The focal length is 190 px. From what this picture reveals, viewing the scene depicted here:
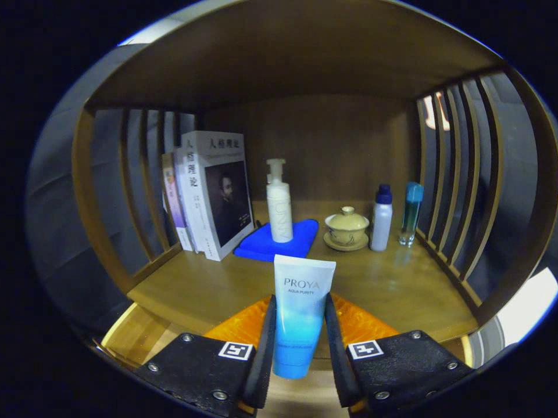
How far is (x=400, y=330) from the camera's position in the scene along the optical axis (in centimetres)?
13.9

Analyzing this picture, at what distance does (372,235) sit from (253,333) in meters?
0.301

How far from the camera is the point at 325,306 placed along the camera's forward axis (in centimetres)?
11.8

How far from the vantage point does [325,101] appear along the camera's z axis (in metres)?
0.349

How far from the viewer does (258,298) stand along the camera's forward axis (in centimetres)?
23.8

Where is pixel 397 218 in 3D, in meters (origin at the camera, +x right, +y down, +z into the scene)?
(0.281, 0.024, 0.389)

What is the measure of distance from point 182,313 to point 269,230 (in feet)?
0.880

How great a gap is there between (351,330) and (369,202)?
38.1 centimetres

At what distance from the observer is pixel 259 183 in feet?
1.508

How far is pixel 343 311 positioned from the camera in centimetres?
10.1

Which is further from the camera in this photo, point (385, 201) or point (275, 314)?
point (385, 201)

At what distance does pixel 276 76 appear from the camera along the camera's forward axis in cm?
24.8

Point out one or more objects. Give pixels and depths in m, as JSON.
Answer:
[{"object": "white-to-blue cosmetic tube", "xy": [299, 313], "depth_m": 0.117}, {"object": "blue cloth", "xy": [260, 245], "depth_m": 0.348}, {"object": "teal bottle", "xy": [411, 212], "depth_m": 0.297}, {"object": "lidded tea bowl", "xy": [347, 227], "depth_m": 0.309}, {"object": "wooden countertop", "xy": [399, 290], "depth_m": 0.206}, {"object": "white pump bottle", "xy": [278, 203], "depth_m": 0.352}]

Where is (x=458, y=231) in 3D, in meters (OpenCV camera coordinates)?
(0.261, 0.036, 0.183)

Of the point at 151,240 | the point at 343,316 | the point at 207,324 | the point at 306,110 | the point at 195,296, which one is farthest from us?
the point at 306,110

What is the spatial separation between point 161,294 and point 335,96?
0.555 m

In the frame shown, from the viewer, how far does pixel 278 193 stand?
0.347 metres

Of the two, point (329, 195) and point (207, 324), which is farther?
point (329, 195)
